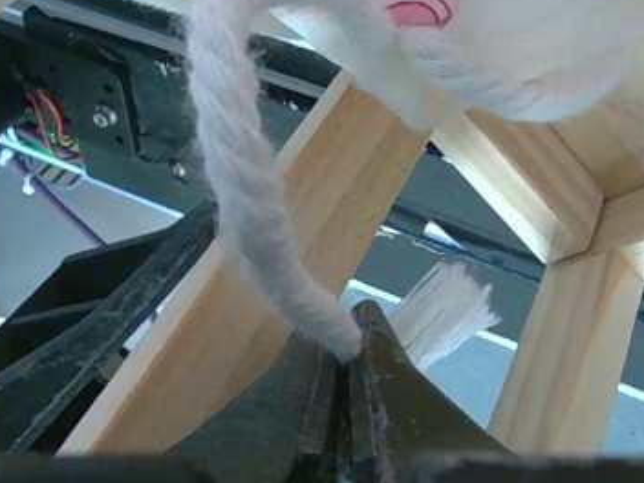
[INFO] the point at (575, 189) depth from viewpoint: 9.2 inches
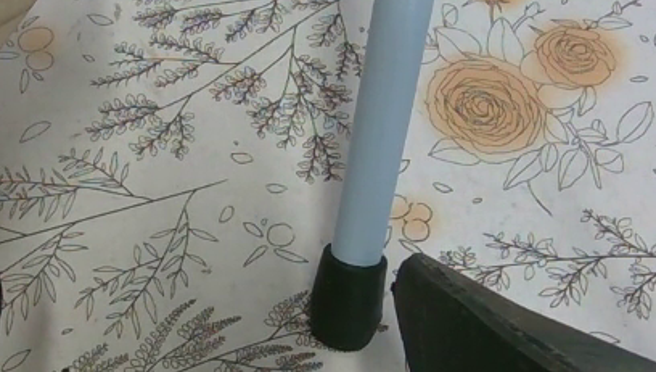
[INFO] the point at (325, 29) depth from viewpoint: 9.9 inches
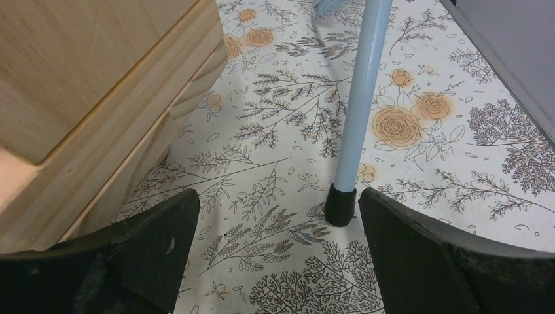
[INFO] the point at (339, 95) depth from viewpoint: 9.8 inches
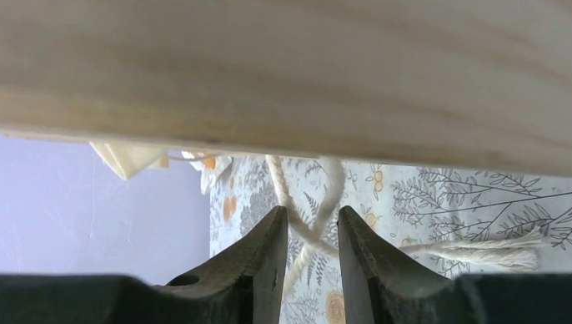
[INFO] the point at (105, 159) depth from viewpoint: 11.7 inches
